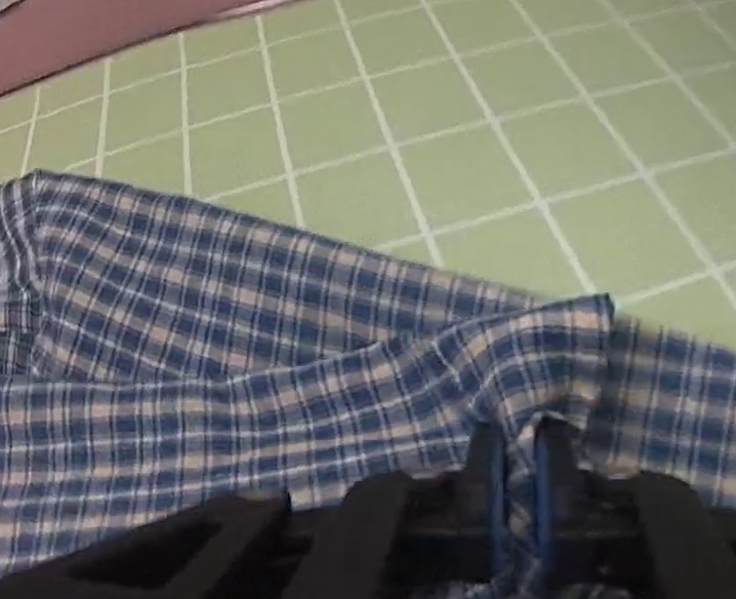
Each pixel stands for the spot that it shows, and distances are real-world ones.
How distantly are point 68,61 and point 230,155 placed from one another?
13.6 cm

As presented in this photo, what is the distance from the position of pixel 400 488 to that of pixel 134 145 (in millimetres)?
242

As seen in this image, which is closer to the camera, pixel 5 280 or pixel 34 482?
pixel 34 482

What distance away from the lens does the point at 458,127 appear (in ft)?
0.888

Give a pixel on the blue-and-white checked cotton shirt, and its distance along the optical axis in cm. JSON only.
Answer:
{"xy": [100, 359], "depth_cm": 20.3}

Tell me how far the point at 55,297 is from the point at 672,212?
0.192 metres

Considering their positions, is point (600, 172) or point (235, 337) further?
point (600, 172)

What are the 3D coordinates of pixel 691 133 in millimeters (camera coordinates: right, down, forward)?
(114, -59, 249)

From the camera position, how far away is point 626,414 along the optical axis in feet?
0.508

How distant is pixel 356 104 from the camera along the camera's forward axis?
0.949ft

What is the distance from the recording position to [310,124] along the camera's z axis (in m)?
0.285

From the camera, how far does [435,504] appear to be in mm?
97

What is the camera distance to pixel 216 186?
272 mm

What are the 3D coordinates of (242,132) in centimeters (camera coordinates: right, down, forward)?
(-5.0, -6.3, 29.0)

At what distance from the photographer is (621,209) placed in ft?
0.762

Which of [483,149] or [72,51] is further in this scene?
[72,51]

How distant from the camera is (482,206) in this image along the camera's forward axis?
24.3 centimetres

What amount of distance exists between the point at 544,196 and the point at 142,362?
0.444 feet
